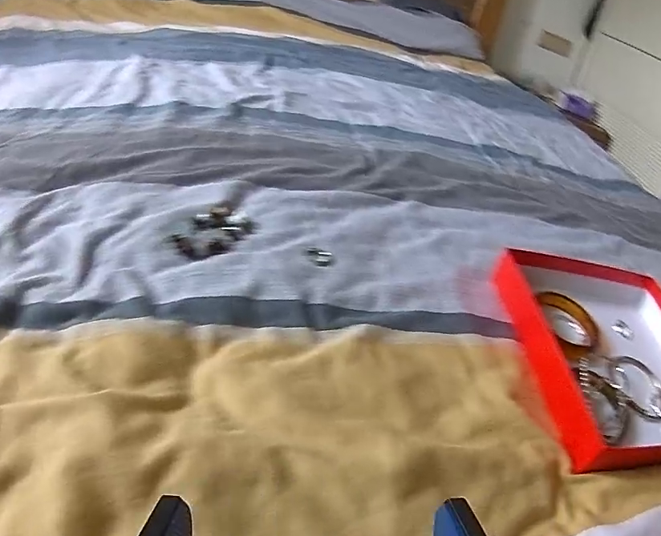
point [431, 401] camera depth: 309 mm.
distance from camera to point [423, 380]: 324 mm.
which farther point [83, 247] or point [148, 38]: Point [148, 38].
range point [148, 38] to point [601, 352]: 1158 mm.
point [601, 352] depth (from camera): 403 mm.
point [2, 477] distance from viewpoint: 201 mm.
point [67, 13] z distance from camera: 1166 mm.
